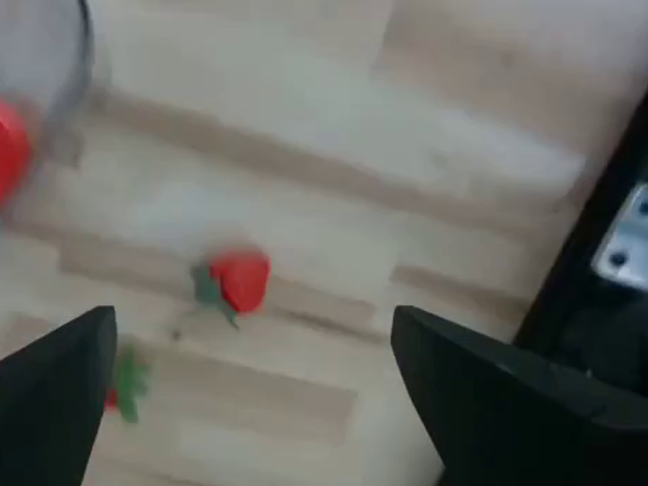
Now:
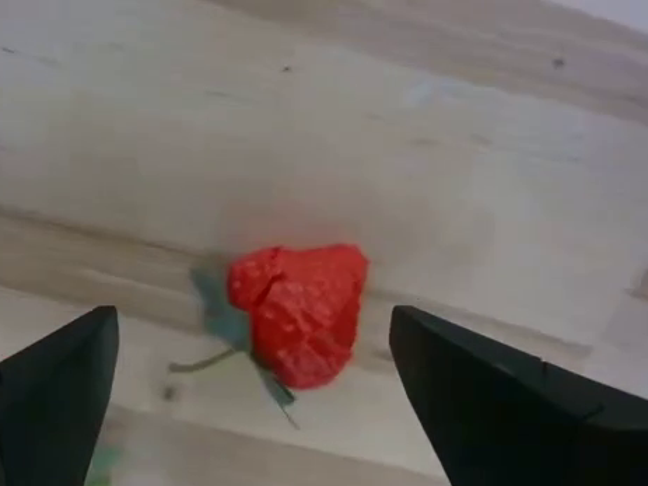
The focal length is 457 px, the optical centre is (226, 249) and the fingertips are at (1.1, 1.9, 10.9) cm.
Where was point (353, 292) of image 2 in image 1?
[263, 278]
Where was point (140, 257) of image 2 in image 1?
[166, 261]
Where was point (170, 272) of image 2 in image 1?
[179, 270]
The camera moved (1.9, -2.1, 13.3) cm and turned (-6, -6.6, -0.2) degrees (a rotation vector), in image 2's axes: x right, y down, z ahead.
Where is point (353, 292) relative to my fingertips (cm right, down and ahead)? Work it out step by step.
Match in image 1: (263, 278)
Lens distortion: small
Without the rotation = (263, 278) rotated by (6, 6.6, 0.2) degrees = (317, 230)
Shift in y = 230 − 292 = -62 px
Pixels from centre = 230 − 249 = -19 px
Depth = (focal length × move down − pixels from centre × move ahead) ÷ shift = (457 × (-2.1) − (-19) × 13.3) ÷ (-62) = (-959.7 − (-252.7)) ÷ (-62) = -707 ÷ (-62) = 11.4 cm
Right of the camera = (x − centre x) × depth ÷ focal length = (353 − 226) × 11.4 ÷ 457 = 3.2 cm
Down from the camera = (y − centre y) × depth ÷ focal length = (292 − 249) × 11.4 ÷ 457 = 1.1 cm
Offset = (right, down, depth) − fingertips = (3.2, 1.1, 11.4) − (1.1, 1.9, 10.9) = (2.1, -0.8, 0.5) cm
Between the fingers? maybe
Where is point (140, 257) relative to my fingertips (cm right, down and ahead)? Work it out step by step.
Match in image 1: (166, 261)
Lens distortion: small
Without the rotation = (166, 261) rotated by (6, 6.6, 0.2) degrees = (219, 213)
Shift in x = 219 − 140 = 79 px
Pixels from centre = 219 − 226 = -7 px
Depth = (focal length × move right − pixels from centre × move ahead) ÷ shift = (457 × 1.9 − (-7) × 13.3) ÷ 79 = (868.3 − (-93.1)) ÷ 79 = 961.4 ÷ 79 = 12.2 cm
Right of the camera = (x − centre x) × depth ÷ focal length = (140 − 226) × 12.2 ÷ 457 = -2.3 cm
Down from the camera = (y − centre y) × depth ÷ focal length = (257 − 249) × 12.2 ÷ 457 = 0.2 cm
Offset = (right, down, depth) − fingertips = (-2.3, 0.2, 12.2) − (1.1, 1.9, 10.9) = (-3.4, -1.7, 1.3) cm
Between the fingers? no
